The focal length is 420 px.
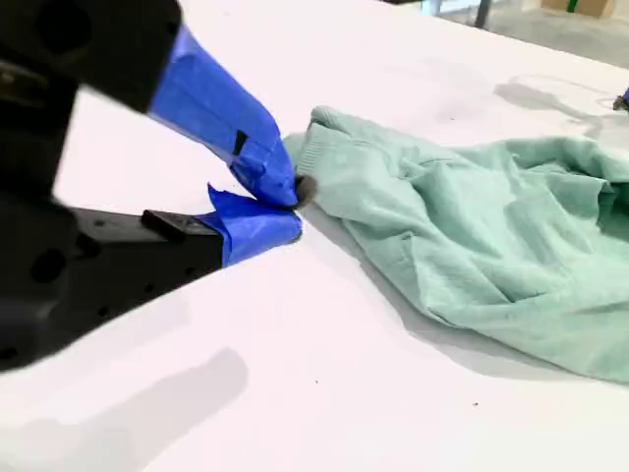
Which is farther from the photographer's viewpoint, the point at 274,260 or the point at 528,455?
the point at 274,260

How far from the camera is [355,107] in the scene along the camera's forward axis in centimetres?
35.8

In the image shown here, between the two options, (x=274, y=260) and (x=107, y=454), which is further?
(x=274, y=260)

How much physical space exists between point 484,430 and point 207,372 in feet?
0.304

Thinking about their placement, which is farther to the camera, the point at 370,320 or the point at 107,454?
the point at 370,320

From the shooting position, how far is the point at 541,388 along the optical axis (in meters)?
0.151

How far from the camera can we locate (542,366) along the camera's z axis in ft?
0.523

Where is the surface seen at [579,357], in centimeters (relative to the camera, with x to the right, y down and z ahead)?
(8.9, 5.2, 15.8)

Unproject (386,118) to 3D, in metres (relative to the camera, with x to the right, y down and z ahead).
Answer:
(0.041, -0.097, 0.343)

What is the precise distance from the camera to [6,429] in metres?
0.127

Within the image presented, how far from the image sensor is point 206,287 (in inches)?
7.00

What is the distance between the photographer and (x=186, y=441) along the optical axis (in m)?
0.128

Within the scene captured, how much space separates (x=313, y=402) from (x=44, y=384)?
8.6cm

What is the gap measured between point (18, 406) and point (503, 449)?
149mm

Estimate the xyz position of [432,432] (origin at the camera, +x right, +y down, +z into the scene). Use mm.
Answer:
(30, 71, 136)

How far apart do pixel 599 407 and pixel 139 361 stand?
0.158 meters

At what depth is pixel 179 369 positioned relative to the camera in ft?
0.482

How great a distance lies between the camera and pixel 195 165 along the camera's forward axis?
25.8cm

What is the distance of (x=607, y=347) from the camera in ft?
0.524

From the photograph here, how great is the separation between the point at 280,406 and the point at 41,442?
68 millimetres

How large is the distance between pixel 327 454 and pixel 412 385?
38mm
